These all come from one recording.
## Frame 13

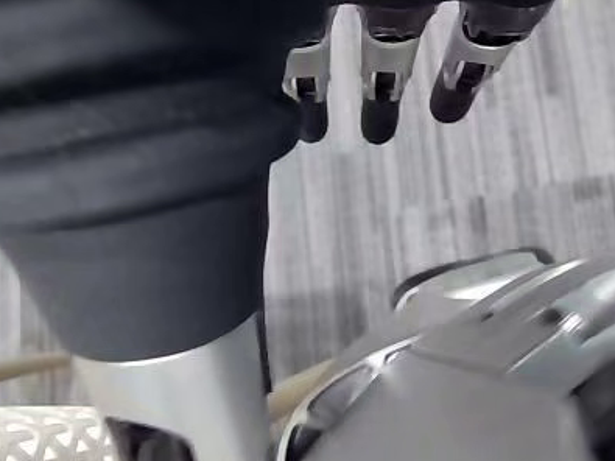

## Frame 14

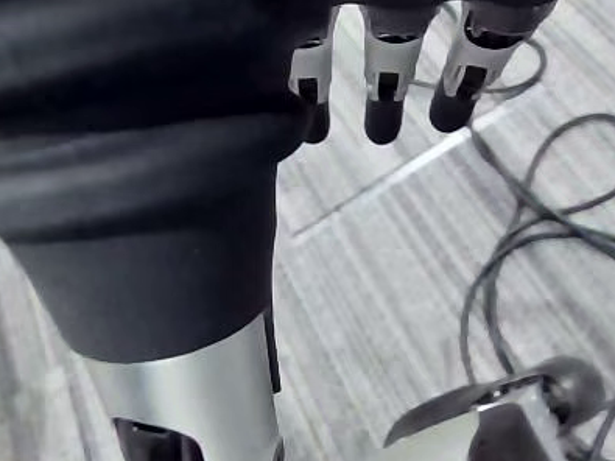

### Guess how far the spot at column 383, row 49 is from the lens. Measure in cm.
15.4 cm

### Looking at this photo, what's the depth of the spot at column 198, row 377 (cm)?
6.1 cm

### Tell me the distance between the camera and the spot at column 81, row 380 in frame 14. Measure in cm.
57.6 cm

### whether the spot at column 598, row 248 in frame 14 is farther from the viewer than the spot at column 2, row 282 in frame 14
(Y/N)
N

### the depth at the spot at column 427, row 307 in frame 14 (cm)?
46.9 cm

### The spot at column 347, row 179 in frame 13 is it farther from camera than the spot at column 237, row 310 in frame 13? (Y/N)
Y

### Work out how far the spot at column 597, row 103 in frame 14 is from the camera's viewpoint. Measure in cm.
48.5 cm

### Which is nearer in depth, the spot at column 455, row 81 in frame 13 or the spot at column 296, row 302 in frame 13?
the spot at column 455, row 81 in frame 13

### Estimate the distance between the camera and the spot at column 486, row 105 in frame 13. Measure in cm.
60.9 cm

